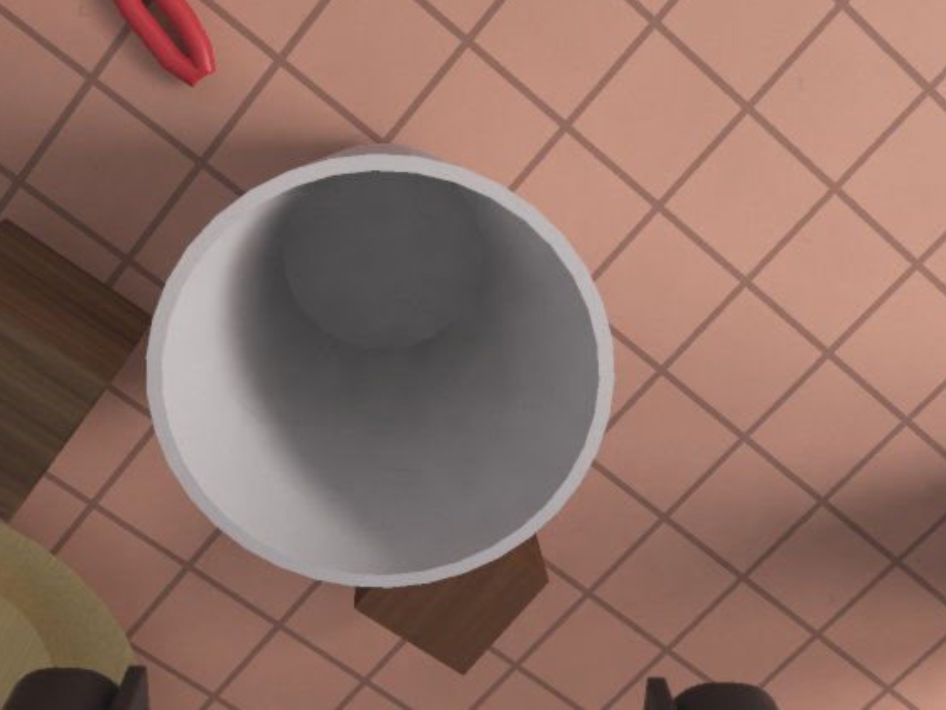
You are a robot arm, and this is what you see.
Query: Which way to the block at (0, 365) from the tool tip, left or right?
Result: left
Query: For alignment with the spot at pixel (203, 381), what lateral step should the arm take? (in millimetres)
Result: left 44mm
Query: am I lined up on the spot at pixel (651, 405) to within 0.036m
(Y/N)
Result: N
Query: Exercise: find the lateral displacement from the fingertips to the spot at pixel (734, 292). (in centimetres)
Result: right 9.8cm
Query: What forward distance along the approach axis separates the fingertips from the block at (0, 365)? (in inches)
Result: ~5.1in
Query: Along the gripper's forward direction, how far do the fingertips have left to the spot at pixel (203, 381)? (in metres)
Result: ~0.102m
